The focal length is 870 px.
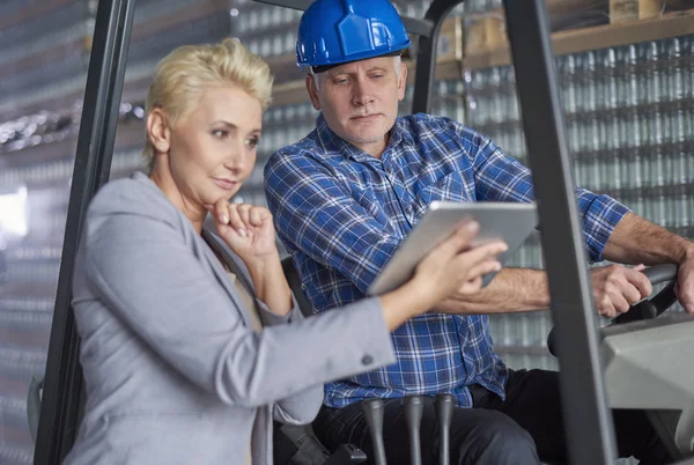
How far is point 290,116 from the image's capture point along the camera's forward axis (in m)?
4.12

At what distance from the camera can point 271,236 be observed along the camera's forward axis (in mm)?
1602

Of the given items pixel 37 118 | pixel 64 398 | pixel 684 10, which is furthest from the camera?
pixel 37 118

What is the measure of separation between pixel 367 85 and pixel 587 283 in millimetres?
1125

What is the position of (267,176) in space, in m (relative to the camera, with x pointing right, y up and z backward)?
(-0.19, 0.14, -2.09)

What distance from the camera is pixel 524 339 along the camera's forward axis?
11.0 ft

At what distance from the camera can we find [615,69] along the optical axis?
3.04m

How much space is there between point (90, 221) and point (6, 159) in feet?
15.2

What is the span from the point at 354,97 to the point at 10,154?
4.12m

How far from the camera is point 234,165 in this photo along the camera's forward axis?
60.0 inches

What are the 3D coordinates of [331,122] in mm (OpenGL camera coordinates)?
(-39, 275, -2152)

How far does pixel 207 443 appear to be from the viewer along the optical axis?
4.65 ft

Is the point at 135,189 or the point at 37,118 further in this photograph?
the point at 37,118

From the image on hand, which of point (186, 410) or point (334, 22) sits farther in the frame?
point (334, 22)

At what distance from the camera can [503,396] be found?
2.06 meters

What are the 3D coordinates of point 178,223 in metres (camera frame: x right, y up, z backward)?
(-0.28, 0.01, -1.43)

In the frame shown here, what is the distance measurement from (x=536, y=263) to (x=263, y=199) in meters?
1.54

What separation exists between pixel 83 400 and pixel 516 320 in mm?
1927

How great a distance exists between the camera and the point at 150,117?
1534 millimetres

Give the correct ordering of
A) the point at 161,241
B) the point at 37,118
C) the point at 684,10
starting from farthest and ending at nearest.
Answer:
the point at 37,118, the point at 684,10, the point at 161,241

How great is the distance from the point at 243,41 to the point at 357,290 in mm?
2535

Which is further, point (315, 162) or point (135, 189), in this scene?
point (315, 162)

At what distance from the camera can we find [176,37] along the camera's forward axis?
15.0ft
